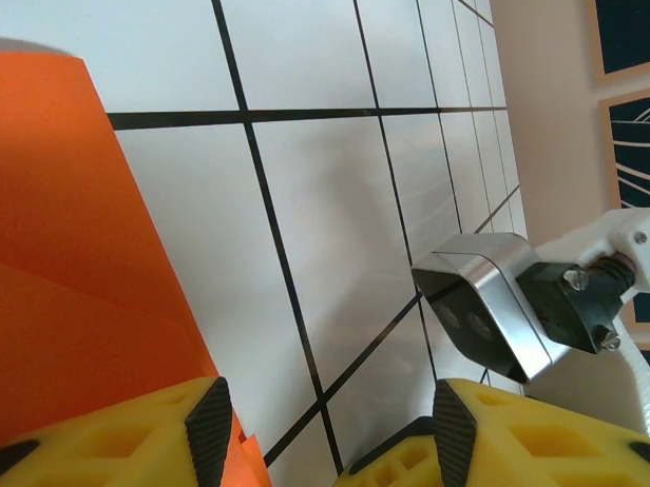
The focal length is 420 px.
Question: So how much further back is the spot at (442, 362) than the orange sheet near (75, 264), then in cm? Answer in JSON.
Answer: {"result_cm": 16.5}

Question: What's the straight distance from the orange sheet near (75, 264) over to the spot at (503, 12) in cm? Answer in JSON.
Answer: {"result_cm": 64.3}

Question: Say the depth of the spot at (503, 12). Measure in cm. Answer in JSON.
Answer: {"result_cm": 56.0}

Question: depth of the spot at (526, 328)
Measure in cm. Answer in JSON.
Answer: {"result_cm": 11.4}

Question: I'm wondering how far the spot at (567, 32) is from the spot at (206, 249). Measure in cm. Answer in JSON.
Answer: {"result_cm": 61.4}

